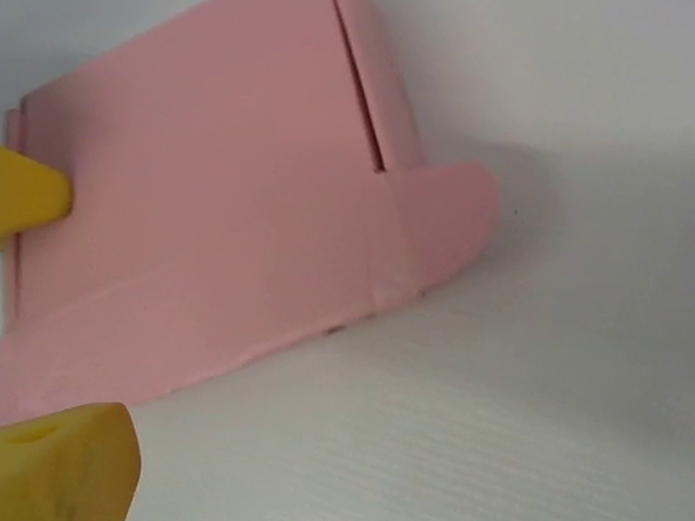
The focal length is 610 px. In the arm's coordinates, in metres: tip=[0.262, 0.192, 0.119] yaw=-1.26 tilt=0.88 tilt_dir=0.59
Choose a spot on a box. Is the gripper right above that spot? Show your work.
Box: at (210, 186)
Spot straight below the gripper: (544, 437)
Error right in the picture ≈ -0.091 m
Error up in the picture ≈ 0.073 m
Picture right, in the arm's axes = (cos(yaw), sin(yaw)) = (cos(-1.26), sin(-1.26)) = (0.306, -0.952)
Picture up, in the arm's axes = (-sin(yaw), cos(yaw)) = (0.952, 0.306)
Move = error right × picture right + error up × picture up = -0.091 × (0.306, -0.952) + 0.073 × (0.952, 0.306) = (0.042, 0.109) m
Target = tip + move = (0.262, 0.192) + (0.042, 0.109) = (0.304, 0.301) m
Distance to move = √(0.042² + 0.109²) = 0.117 m
Lined up (within 0.02 m)? 0.117 ≥ 0.02, so no
